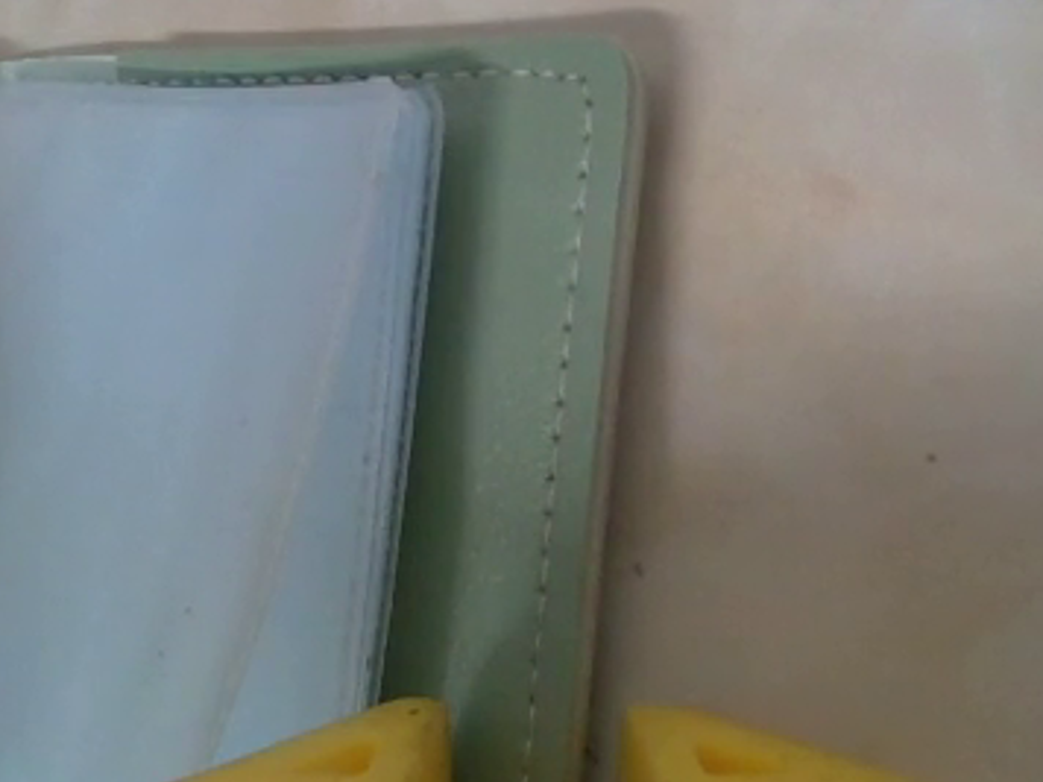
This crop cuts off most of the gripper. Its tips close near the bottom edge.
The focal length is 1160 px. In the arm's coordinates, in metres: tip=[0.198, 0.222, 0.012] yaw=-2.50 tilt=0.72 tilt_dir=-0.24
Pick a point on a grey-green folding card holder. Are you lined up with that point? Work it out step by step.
Grey-green folding card holder: at (537, 203)
Where the gripper would land, going straight down: (541, 755)
Error right in the picture ~ 0.002 m
Error up in the picture ~ 0.045 m
Picture right, in the arm's axes = (cos(yaw), sin(yaw)) = (cos(-2.50), sin(-2.50)) = (-0.801, -0.598)
Picture up, in the arm's axes = (-sin(yaw), cos(yaw)) = (0.598, -0.801)
Move = error right * picture right + error up * picture up = 0.002 * (-0.801, -0.598) + 0.045 * (0.598, -0.801) = (0.025, -0.037) m
Target = tip + move = (0.198, 0.222) + (0.025, -0.037) = (0.223, 0.185) m
Length of the move = sqrt(0.025**2 + (-0.037)**2) = 0.045 m
Lined up (within 0.02 m)? 0.045 >= 0.02, so no
